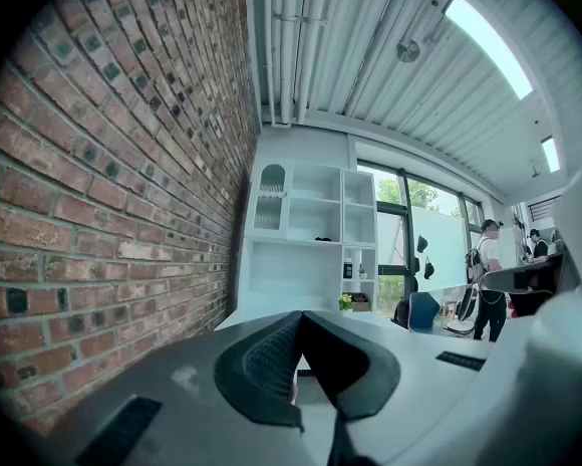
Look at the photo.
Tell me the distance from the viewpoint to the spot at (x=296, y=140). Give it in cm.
About 157 cm
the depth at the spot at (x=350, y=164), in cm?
About 154 cm
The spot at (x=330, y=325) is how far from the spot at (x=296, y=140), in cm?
About 185 cm
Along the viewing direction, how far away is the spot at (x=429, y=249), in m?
About 1.77 m
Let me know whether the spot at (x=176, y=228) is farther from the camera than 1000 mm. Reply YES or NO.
NO
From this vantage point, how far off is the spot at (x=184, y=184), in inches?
About 20 in
